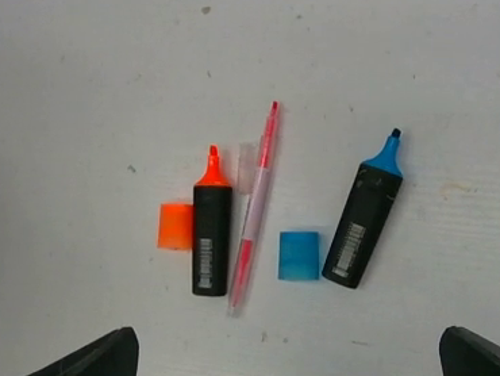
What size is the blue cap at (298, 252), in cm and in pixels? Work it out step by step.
Actual size ~ 3.0 cm
Edges: (298, 231), (298, 280)
Size in the image = 280 - 231 = 49 px
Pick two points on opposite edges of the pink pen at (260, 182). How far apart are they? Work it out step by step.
Actual size ~ 14.4 cm
Edges: (233, 316), (277, 103)
Size in the image = sqrt((277 - 233)**2 + (316 - 103)**2) = 217 px
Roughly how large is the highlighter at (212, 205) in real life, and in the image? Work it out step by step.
Actual size ~ 10.0 cm
Edges: (211, 295), (214, 145)
Size in the image = sqrt((214 - 211)**2 + (295 - 145)**2) = 150 px
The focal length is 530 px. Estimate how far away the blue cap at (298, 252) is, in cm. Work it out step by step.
Depth = focal length * actual size / size in the image = 530 * 3.0 / 49 = 32.4 cm
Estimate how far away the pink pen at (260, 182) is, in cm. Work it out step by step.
Depth = focal length * actual size / size in the image = 530 * 14.4 / 217 = 35.2 cm
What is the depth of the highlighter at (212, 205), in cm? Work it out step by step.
Depth = focal length * actual size / size in the image = 530 * 10.0 / 150 = 35.3 cm
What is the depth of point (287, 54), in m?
0.35
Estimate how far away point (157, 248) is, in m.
0.38
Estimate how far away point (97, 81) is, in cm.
40.3
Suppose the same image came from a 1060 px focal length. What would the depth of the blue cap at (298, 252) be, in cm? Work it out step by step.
Depth = focal length * actual size / size in the image = 1060 * 3.0 / 49 = 64.9 cm
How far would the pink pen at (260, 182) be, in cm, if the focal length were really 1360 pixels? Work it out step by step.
Depth = focal length * actual size / size in the image = 1360 * 14.4 / 217 = 90.2 cm
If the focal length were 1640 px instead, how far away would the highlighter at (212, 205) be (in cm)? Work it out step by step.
Depth = focal length * actual size / size in the image = 1640 * 10.0 / 150 = 109.3 cm
